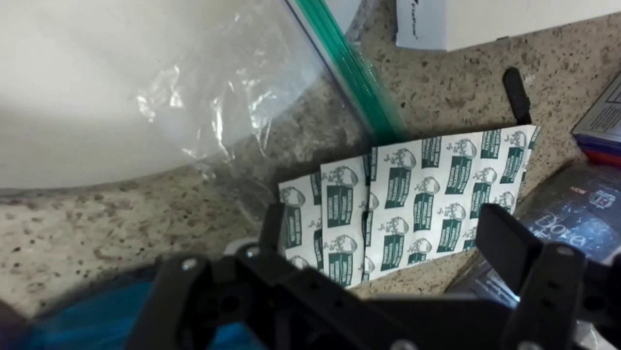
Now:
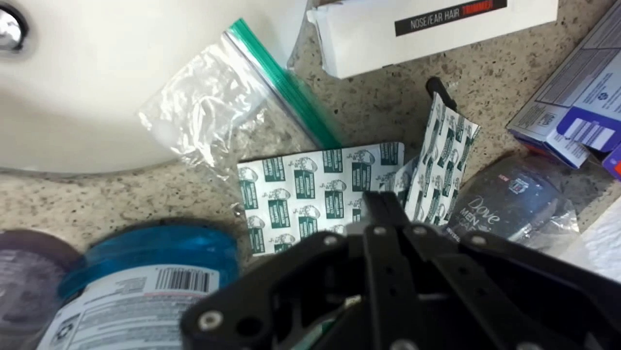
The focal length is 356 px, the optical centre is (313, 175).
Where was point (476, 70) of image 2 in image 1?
[553, 63]
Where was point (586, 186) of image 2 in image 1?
out of view
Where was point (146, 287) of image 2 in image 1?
out of view
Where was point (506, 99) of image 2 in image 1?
[576, 100]
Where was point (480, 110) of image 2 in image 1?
[550, 110]
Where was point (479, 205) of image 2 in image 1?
[552, 224]
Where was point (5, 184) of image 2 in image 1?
out of view
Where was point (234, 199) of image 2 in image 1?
hidden
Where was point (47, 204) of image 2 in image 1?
out of view
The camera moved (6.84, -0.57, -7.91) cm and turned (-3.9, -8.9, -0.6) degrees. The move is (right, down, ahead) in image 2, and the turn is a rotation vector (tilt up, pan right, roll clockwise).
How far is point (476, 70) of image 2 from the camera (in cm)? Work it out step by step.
Match in image 1: (553, 63)
Lens distortion: small
With the camera's turn undone = (553, 63) rotated by (3.9, 8.9, 0.6) degrees = (653, 22)
Parallax in x = 653 - 476 = 177 px
Pixels from centre = 653 - 313 = 340 px
Depth = (focal length × move right - pixels from centre × move ahead) / parallax = (356 × 6.84 - 340 × (-7.91)) / 177 = (2435.04 - (-2689.4)) / 177 = 5124.44 / 177 = 29.0 cm
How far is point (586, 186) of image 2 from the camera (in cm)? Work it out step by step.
Match in image 1: out of view, so can't triangulate
Depth by eye ≈ 27.9 cm
